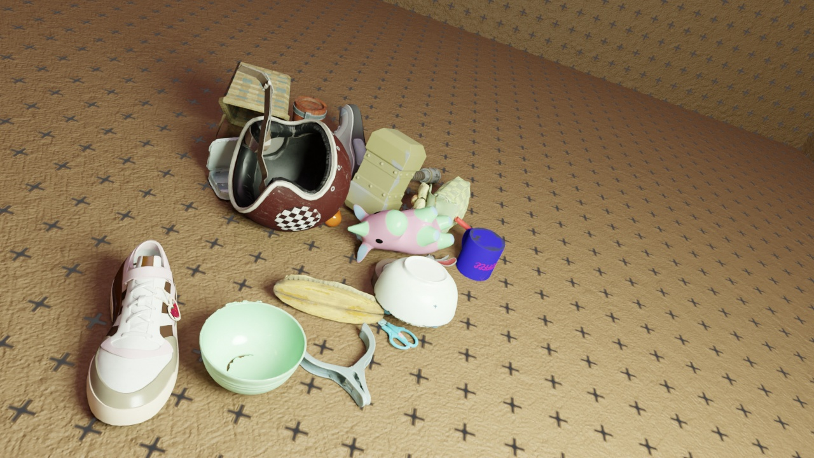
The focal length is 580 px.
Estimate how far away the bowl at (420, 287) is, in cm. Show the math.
Opposite edges: (373, 290), (457, 290)
Real span parallel to the image plane ≈ 15.0 cm
Apparent span = 457 − 373 = 84 px
Distance = focal length × real span / apparent span = 580 × 15.0 / 84 = 103.6 cm
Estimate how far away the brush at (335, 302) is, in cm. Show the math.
Opposite edges: (274, 286), (384, 314)
Real span parallel to the image plane ≈ 19.8 cm
Apparent span = √((384 − 274)² + (314 − 286)²) = 114 px
Distance = focal length × real span / apparent span = 580 × 19.8 / 114 = 100.7 cm
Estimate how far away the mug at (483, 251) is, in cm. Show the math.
Opposite edges: (489, 229), (466, 277)
Real span parallel to the image plane ≈ 11.4 cm
Apparent span = √((489 − 466)² + (277 − 229)²) = 53 px
Distance = focal length × real span / apparent span = 580 × 11.4 / 53 = 124.8 cm
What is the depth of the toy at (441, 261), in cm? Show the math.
Opposite edges: (426, 254), (455, 264)
Real span parallel to the image plane ≈ 6.3 cm
Apparent span = √((455 − 426)² + (264 − 254)²) = 31 px
Distance = focal length × real span / apparent span = 580 × 6.3 / 31 = 117.9 cm
